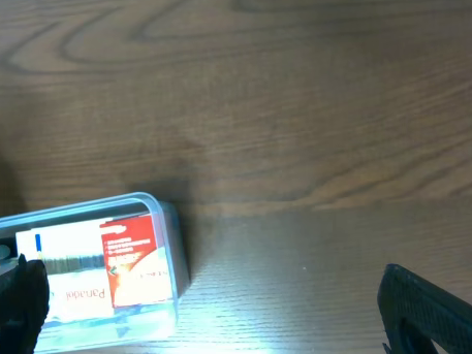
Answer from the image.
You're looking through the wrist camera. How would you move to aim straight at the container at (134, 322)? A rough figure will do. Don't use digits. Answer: Eight centimetres left and twenty-two centimetres down.
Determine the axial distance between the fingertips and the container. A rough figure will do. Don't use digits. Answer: Eighteen centimetres.
